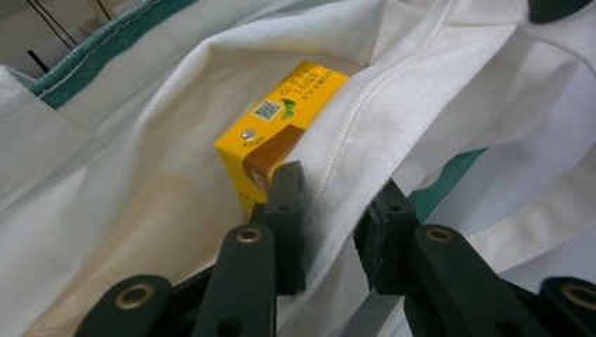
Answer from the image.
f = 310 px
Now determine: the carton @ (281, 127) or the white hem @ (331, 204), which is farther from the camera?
The carton, I'd say.
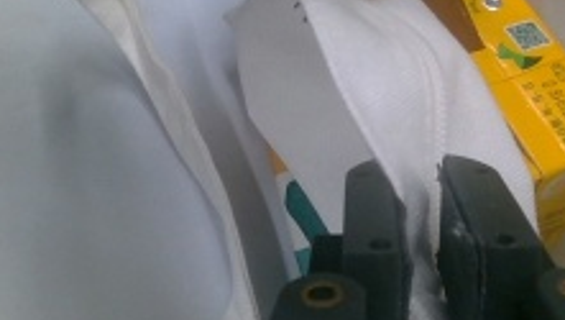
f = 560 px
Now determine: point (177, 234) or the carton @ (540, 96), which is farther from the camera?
Point (177, 234), I'd say.
